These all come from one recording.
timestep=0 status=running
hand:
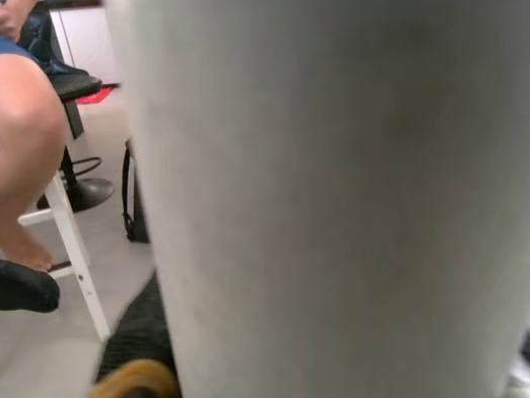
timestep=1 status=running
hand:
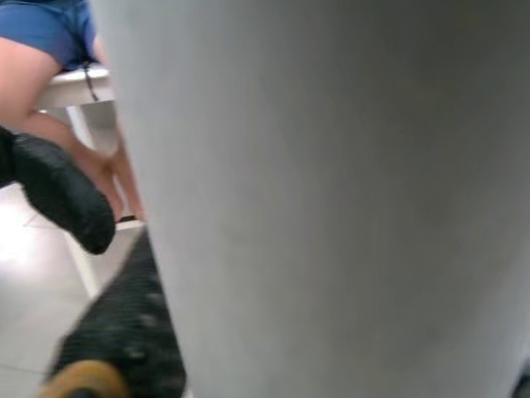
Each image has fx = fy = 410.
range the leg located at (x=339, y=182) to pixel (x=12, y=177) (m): 0.165
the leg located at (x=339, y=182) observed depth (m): 0.051
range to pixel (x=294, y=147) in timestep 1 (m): 0.050
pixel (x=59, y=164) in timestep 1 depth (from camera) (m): 0.158
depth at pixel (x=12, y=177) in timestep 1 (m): 0.170
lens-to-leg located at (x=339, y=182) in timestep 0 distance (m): 0.052
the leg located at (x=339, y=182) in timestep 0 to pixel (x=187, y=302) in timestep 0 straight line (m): 0.032
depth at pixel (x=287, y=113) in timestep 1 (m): 0.048
